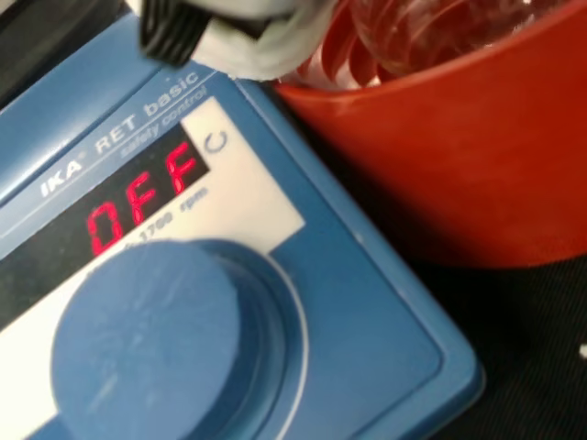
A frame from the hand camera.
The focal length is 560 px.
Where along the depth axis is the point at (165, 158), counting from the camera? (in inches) It's 4.4 in away.
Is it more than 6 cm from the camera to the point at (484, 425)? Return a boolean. True
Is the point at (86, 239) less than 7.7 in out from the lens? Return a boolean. True
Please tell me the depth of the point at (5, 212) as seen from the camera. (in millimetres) 124 mm or so.
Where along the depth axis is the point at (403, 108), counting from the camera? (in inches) It's roughly 3.5 in from the lens.
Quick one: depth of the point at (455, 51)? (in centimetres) Its depth is about 12.3 cm.
